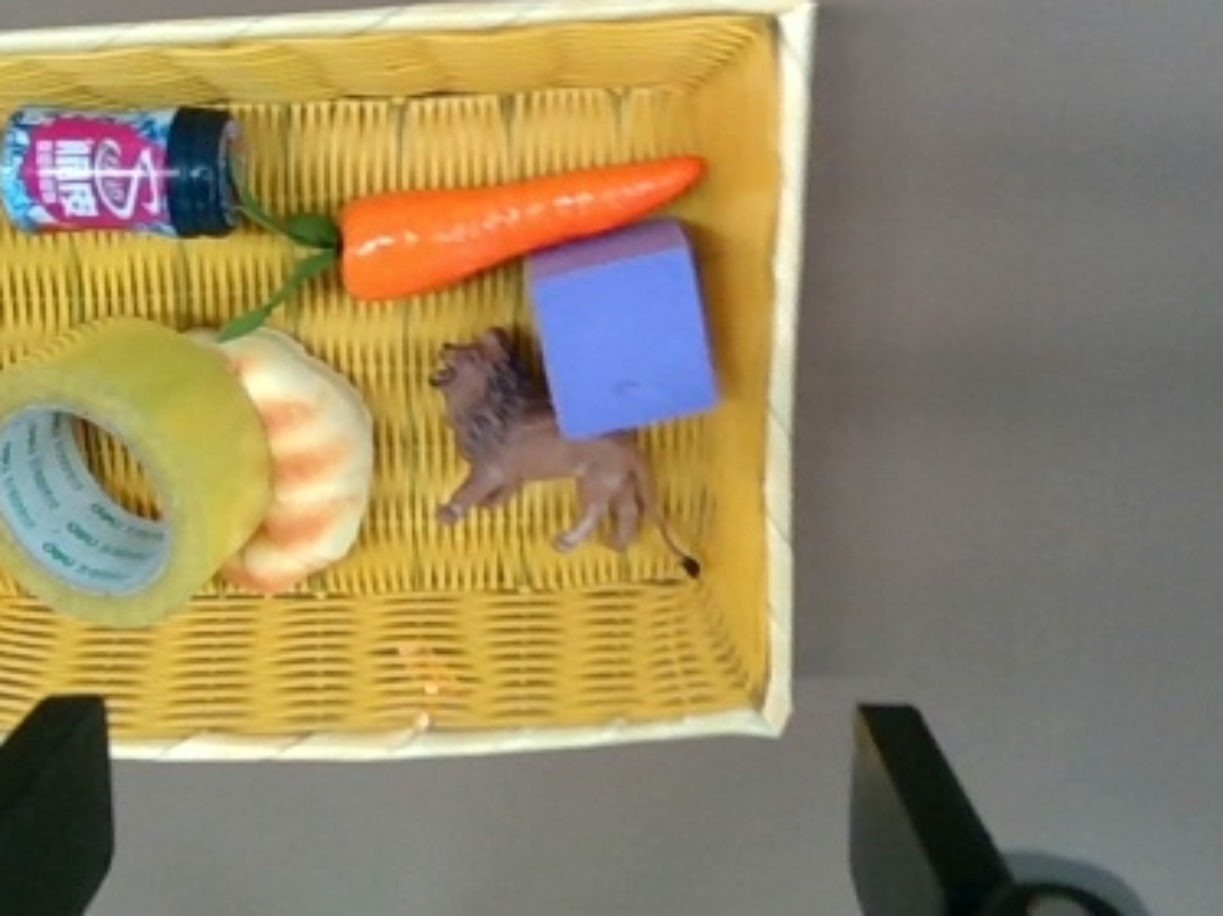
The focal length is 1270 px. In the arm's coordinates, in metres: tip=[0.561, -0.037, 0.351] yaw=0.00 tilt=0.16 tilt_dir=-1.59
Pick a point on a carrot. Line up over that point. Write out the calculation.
Carrot: pixel (505, 227)
Going straight down, the gripper lands at: (540, 201)
Gap right in the picture ~ -0.013 m
Gap up in the picture ~ -0.009 m
Picture right, in the arm's axes = (cos(yaw), sin(yaw)) = (cos(0.00), sin(0.00)) = (1.000, 0.000)
Picture up, in the arm's axes = (-sin(yaw), cos(yaw)) = (0.000, 1.000)
Move = gap right * picture right + gap up * picture up = -0.013 * (1.000, 0.000) + (-0.009) * (0.000, 1.000) = (-0.013, -0.009) m
Goal = tip + move = (0.561, -0.037) + (-0.013, -0.009) = (0.548, -0.046) m
Distance to move = sqrt((-0.013)**2 + (-0.009)**2) = 0.016 m
Already lined up (within 0.02 m)? 0.016 < 0.02, so yes
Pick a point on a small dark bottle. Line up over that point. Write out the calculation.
Small dark bottle: pixel (119, 171)
Going straight down, the gripper lands at: (540, 201)
Gap right in the picture ~ -0.149 m
Gap up in the picture ~ 0.017 m
Picture right, in the arm's axes = (cos(yaw), sin(yaw)) = (cos(0.00), sin(0.00)) = (1.000, 0.000)
Picture up, in the arm's axes = (-sin(yaw), cos(yaw)) = (0.000, 1.000)
Move = gap right * picture right + gap up * picture up = -0.149 * (1.000, 0.000) + 0.017 * (0.000, 1.000) = (-0.149, 0.017) m
Goal = tip + move = (0.561, -0.037) + (-0.149, 0.017) = (0.412, -0.020) m
Distance to move = sqrt((-0.149)**2 + 0.017**2) = 0.150 m
Already lined up (within 0.02 m)? 0.150 >= 0.02, so no
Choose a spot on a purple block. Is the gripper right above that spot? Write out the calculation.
Purple block: pixel (622, 325)
Going straight down, the gripper lands at: (540, 201)
Gap right in the picture ~ 0.029 m
Gap up in the picture ~ -0.039 m
Picture right, in the arm's axes = (cos(yaw), sin(yaw)) = (cos(0.00), sin(0.00)) = (1.000, 0.000)
Picture up, in the arm's axes = (-sin(yaw), cos(yaw)) = (0.000, 1.000)
Move = gap right * picture right + gap up * picture up = 0.029 * (1.000, 0.000) + (-0.039) * (0.000, 1.000) = (0.029, -0.039) m
Goal = tip + move = (0.561, -0.037) + (0.029, -0.039) = (0.590, -0.076) m
Distance to move = sqrt(0.029**2 + (-0.039)**2) = 0.049 m
Lined up (within 0.02 m)? 0.049 >= 0.02, so no
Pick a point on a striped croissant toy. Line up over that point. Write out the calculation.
Striped croissant toy: pixel (305, 453)
Going straight down, the gripper lands at: (540, 201)
Gap right in the picture ~ -0.093 m
Gap up in the picture ~ -0.098 m
Picture right, in the arm's axes = (cos(yaw), sin(yaw)) = (cos(0.00), sin(0.00)) = (1.000, 0.000)
Picture up, in the arm's axes = (-sin(yaw), cos(yaw)) = (0.000, 1.000)
Move = gap right * picture right + gap up * picture up = -0.093 * (1.000, 0.000) + (-0.098) * (0.000, 1.000) = (-0.093, -0.098) m
Goal = tip + move = (0.561, -0.037) + (-0.093, -0.098) = (0.468, -0.135) m
Distance to move = sqrt((-0.093)**2 + (-0.098)**2) = 0.135 m
Already lined up (within 0.02 m)? 0.135 >= 0.02, so no
